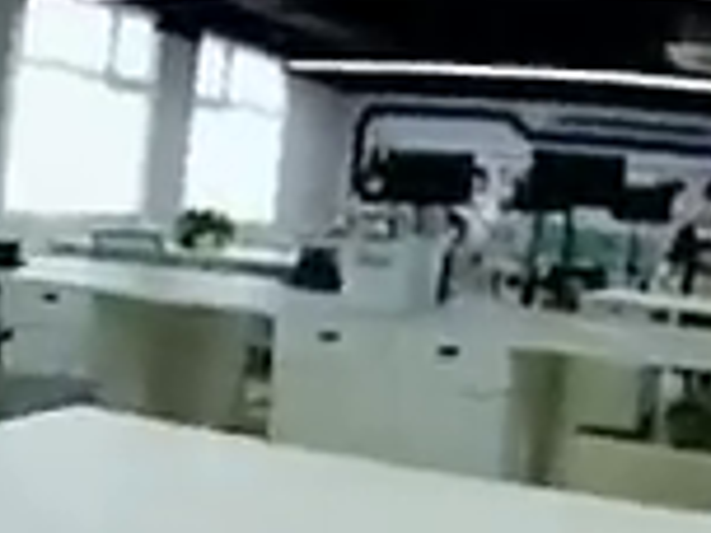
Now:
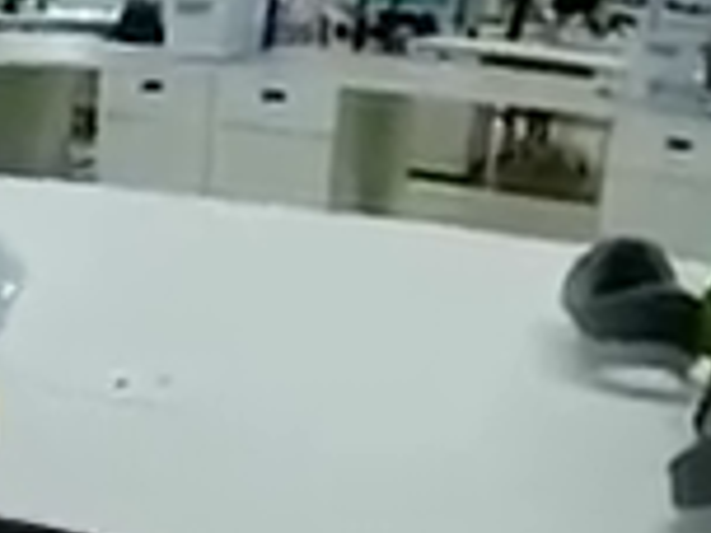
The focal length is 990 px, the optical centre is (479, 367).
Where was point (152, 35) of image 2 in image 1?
[328, 283]
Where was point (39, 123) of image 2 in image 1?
[215, 363]
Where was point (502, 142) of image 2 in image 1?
[672, 395]
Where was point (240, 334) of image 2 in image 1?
out of view
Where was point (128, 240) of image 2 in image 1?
[305, 503]
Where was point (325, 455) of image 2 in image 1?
out of view
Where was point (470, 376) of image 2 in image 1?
out of view
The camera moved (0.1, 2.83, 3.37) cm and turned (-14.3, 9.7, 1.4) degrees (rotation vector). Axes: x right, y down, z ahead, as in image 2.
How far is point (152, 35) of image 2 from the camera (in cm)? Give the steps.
Same point in image 1: (328, 283)
Lens distortion: too large to triangulate
Depth by eye ≈ 305.7 cm
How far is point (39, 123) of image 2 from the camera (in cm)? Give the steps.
Same point in image 1: (215, 363)
Lens distortion: too large to triangulate
Depth by eye ≈ 325.9 cm
